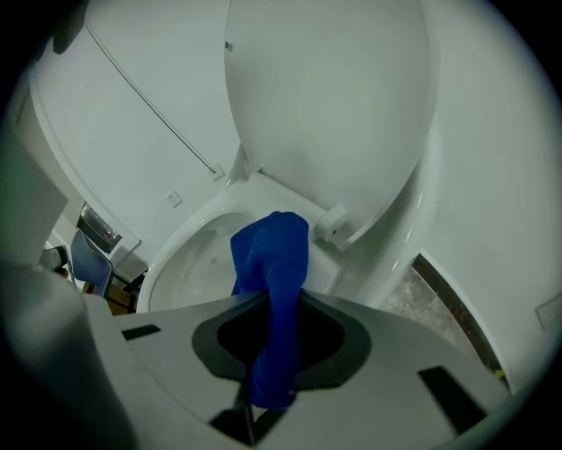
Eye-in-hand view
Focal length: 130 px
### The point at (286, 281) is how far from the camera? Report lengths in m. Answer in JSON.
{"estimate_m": 0.10}

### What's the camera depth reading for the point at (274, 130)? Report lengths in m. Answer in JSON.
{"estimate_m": 0.17}

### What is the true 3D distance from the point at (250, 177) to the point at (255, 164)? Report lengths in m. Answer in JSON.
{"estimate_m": 0.04}

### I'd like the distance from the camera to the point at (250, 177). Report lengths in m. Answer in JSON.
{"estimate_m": 0.30}

